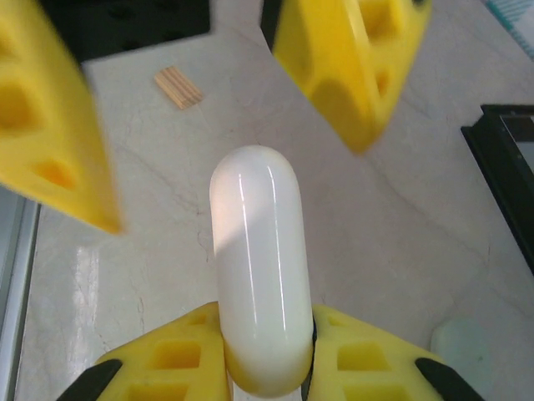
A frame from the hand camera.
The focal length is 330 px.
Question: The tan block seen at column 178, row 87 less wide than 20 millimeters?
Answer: No

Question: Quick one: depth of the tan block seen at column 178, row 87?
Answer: 0.40 meters

